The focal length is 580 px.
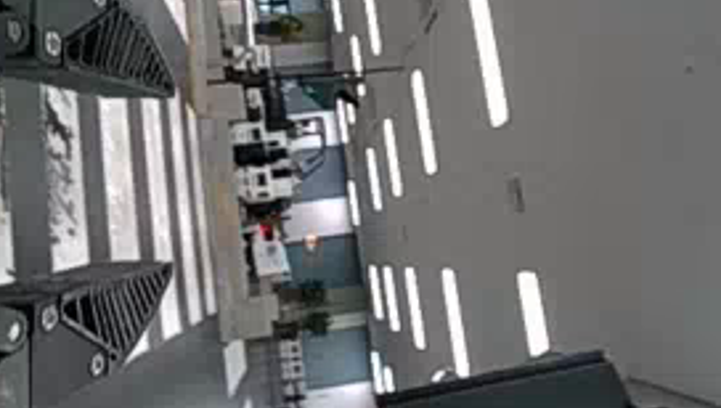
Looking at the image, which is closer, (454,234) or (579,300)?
(579,300)

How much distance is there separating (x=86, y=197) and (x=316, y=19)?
889.4 centimetres

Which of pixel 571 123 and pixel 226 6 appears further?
pixel 226 6

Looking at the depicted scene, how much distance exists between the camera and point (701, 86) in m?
2.303

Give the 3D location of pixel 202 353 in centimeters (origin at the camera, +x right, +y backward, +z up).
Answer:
(-136.8, -501.4, -129.7)

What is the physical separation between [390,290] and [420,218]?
2.926 metres

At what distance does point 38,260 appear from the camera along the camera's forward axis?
2.152 metres

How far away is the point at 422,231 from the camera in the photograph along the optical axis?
7558 millimetres

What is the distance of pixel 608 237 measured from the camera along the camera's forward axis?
10.393ft

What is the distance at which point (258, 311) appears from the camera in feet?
22.779

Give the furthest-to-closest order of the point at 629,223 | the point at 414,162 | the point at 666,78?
the point at 414,162
the point at 629,223
the point at 666,78

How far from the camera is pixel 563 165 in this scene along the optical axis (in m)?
3.539

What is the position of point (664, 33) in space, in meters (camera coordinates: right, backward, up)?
(1.319, -2.461, 0.746)

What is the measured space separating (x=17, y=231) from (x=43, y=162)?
0.408 meters

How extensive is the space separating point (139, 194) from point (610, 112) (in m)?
2.864

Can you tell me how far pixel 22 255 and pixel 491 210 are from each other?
12.144 feet

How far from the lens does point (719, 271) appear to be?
2367 millimetres

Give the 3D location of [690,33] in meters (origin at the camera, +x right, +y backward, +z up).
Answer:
(1.348, -2.310, 0.700)

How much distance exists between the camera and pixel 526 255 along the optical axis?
4.325m

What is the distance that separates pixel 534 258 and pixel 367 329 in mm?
7682

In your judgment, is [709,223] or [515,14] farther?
[515,14]

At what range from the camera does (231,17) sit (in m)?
8.360

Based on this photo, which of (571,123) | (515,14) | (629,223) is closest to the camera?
(629,223)
